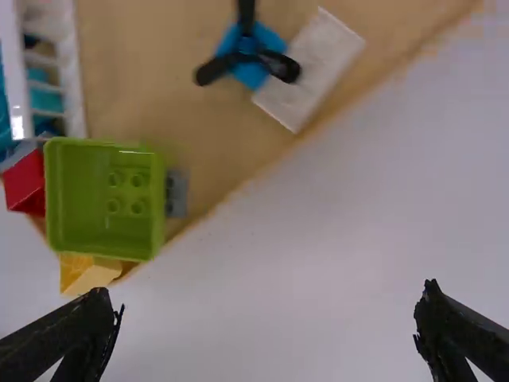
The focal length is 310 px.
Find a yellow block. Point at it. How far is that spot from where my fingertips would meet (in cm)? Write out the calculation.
Where the fingertips would meet: at (262, 306), depth ≈ 9.5 cm
Yellow block: at (91, 273), depth ≈ 18.7 cm
Ahead = object depth − fingertip depth = 18.7 − 9.5 = 9.2 cm
Right of the fingertips ≈ -10.3 cm
Down from the fingertips ≈ 1.4 cm
Straight-line distance = √(ahead² + right² + down²) = √(9.2² + (-10.3)² + 1.4²) = 13.9 cm
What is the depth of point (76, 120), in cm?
20.5
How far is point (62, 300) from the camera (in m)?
0.234
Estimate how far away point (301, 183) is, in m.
0.200
